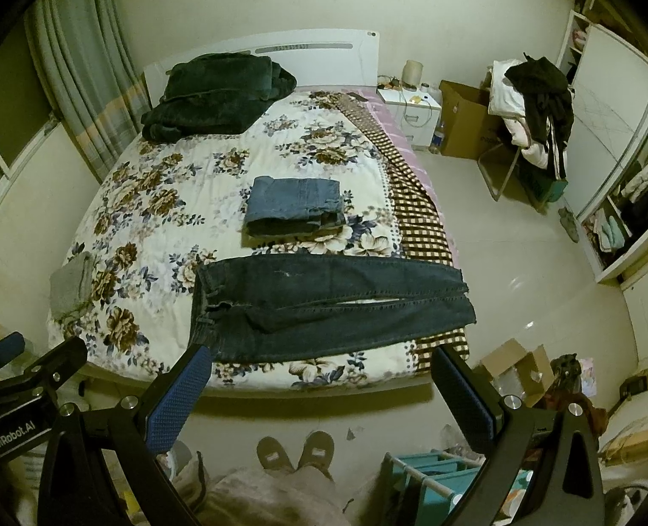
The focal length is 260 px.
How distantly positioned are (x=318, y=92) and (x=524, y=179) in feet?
6.460

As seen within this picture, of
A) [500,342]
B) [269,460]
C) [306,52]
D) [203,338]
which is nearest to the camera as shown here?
[203,338]

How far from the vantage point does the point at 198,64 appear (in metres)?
1.196

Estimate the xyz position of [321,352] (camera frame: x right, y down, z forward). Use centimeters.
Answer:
(-0.7, 25.0, 69.6)

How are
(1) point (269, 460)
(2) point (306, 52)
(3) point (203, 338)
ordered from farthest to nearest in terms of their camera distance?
1. (2) point (306, 52)
2. (1) point (269, 460)
3. (3) point (203, 338)

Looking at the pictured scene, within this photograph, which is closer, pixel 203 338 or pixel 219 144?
pixel 203 338

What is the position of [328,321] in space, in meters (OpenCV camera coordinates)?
(0.013, 0.168, 0.738)

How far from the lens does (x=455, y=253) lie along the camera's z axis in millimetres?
861

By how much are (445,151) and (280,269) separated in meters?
1.884

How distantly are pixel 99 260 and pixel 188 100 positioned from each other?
3.377ft

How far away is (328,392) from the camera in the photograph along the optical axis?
2.437 feet

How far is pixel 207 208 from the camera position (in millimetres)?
956

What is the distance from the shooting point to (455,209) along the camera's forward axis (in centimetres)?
163.6

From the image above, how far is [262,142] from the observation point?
1.192 metres

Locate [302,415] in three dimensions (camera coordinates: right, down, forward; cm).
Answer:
(-9.1, 66.2, 99.2)

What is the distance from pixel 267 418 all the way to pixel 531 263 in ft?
6.236

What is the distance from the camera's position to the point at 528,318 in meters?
1.206

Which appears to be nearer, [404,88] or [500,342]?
[500,342]

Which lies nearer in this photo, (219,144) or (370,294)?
(370,294)

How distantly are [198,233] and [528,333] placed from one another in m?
1.777

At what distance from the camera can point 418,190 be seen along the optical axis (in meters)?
0.980

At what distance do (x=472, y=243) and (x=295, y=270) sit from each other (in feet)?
4.132

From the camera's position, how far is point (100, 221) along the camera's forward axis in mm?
932
